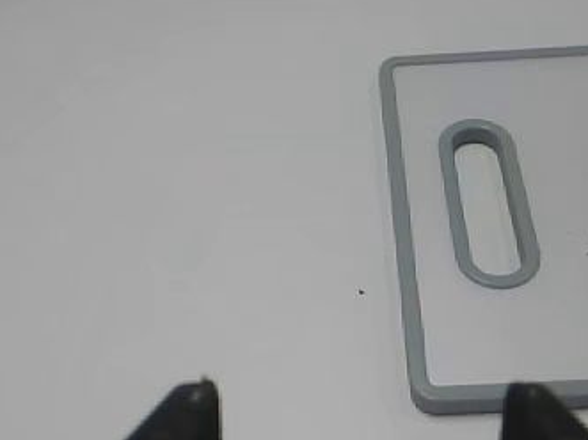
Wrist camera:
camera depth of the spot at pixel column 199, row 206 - 18 inches
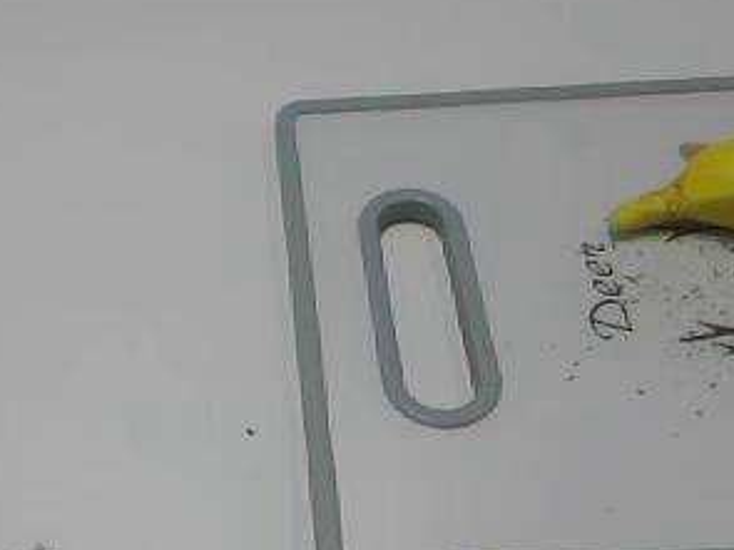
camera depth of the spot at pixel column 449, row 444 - 16 inches
